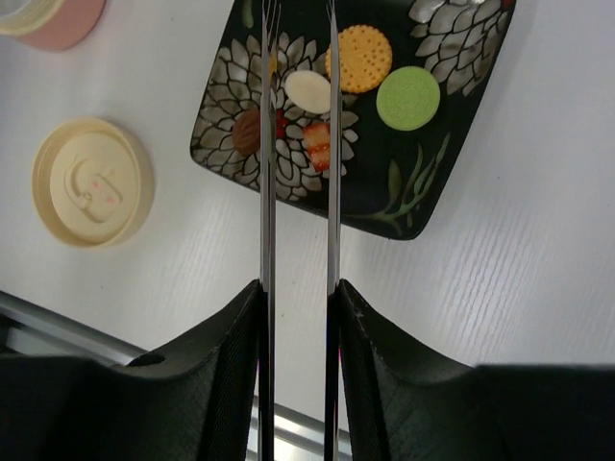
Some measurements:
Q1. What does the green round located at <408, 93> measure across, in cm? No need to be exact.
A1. Looks like 4 cm.

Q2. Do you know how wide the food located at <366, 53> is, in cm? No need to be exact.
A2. roughly 4 cm

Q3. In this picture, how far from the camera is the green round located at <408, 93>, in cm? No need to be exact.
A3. The green round located at <408, 93> sits about 27 cm away.

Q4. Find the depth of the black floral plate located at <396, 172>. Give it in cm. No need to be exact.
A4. Looks like 28 cm.

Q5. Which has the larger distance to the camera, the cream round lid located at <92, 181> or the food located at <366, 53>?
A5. I'd go with the cream round lid.

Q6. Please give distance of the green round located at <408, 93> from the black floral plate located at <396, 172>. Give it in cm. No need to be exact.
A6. About 6 cm, straight-line.

